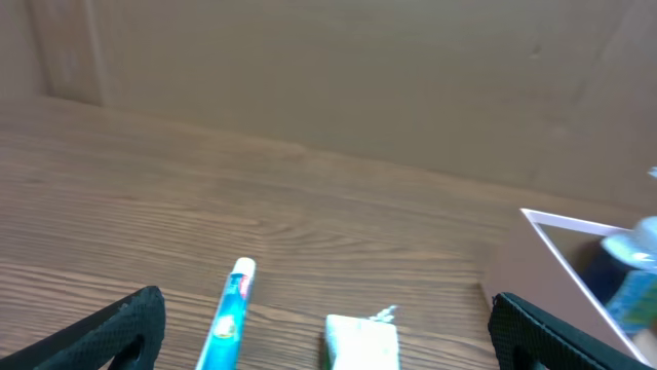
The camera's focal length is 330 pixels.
Estimate how far the toothpaste tube at (220, 353) sits to the left or right of the gripper tips. -> 7.8 cm left
How far forward, along the gripper's axis, is the toothpaste tube at (220, 353) from the tips of the jaws? -> Approximately 8.9 cm
